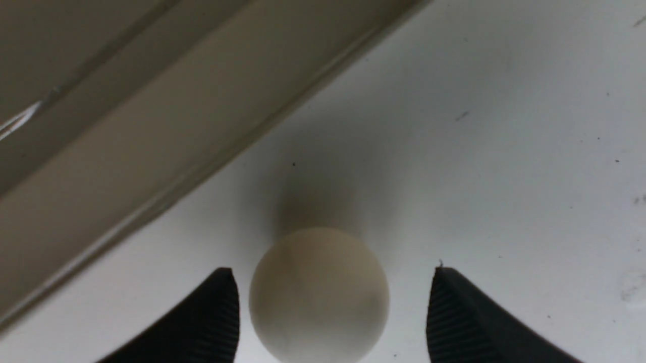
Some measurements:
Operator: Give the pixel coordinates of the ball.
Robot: (319, 295)
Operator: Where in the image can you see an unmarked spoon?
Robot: no unmarked spoon in this image
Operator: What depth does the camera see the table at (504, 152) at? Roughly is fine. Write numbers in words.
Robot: fifteen centimetres
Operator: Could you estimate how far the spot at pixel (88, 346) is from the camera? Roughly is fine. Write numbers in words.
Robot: fifteen centimetres
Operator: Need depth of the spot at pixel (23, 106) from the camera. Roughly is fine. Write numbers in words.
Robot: fifteen centimetres
